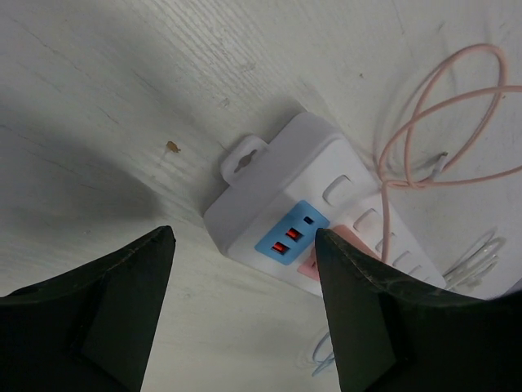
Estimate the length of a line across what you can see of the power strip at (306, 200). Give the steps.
Actual span ≈ 7.9 cm
Endpoints: (226, 255), (362, 163)
Span in the image = √((362 - 226)² + (255 - 163)²) = 164 px
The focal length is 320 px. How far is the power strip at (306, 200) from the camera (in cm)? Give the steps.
Depth = focal length · actual span / span in the image = 320 · 7.9 / 164 = 15.4 cm
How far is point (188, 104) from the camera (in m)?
0.131
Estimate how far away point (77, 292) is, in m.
0.073
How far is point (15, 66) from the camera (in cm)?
9.9
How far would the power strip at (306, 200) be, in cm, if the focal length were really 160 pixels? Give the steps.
Depth = focal length · actual span / span in the image = 160 · 7.9 / 164 = 7.7 cm
